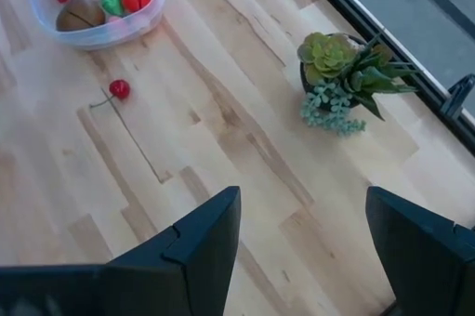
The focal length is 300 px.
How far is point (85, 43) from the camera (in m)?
0.391
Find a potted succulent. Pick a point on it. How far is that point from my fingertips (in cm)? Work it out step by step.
Where the fingertips would meet: at (312, 200), depth ≈ 10.9 cm
Potted succulent: at (349, 72), depth ≈ 35.1 cm
Forward = object depth - fingertip depth = 35.1 - 10.9 = 24.2 cm
Right of the fingertips ≈ 6.7 cm
Down from the fingertips ≈ -10.7 cm
Straight-line distance = √(forward² + right² + down²) = √(24.2² + 6.7² + (-10.7)²) = 27.3 cm
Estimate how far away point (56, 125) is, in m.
0.395
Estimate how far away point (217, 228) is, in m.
0.076
